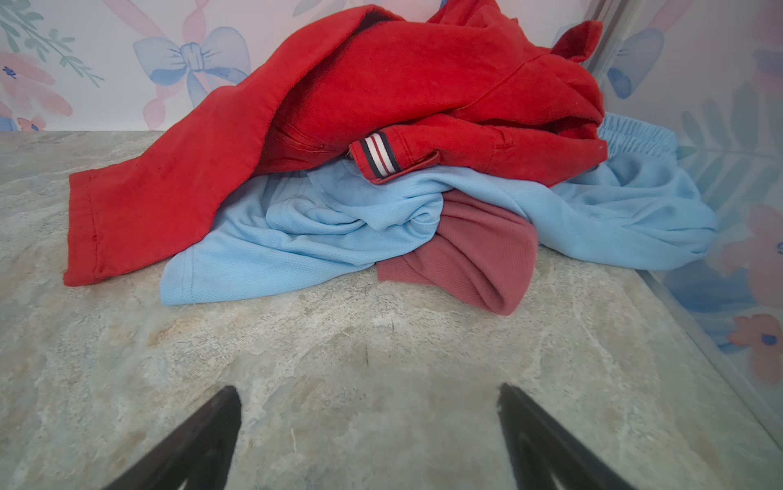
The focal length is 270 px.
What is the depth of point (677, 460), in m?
0.151
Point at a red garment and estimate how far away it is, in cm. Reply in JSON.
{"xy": [474, 99], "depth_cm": 21.3}
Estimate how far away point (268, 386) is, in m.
0.175
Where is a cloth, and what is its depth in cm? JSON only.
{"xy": [629, 215], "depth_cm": 23.9}
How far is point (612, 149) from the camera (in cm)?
27.8
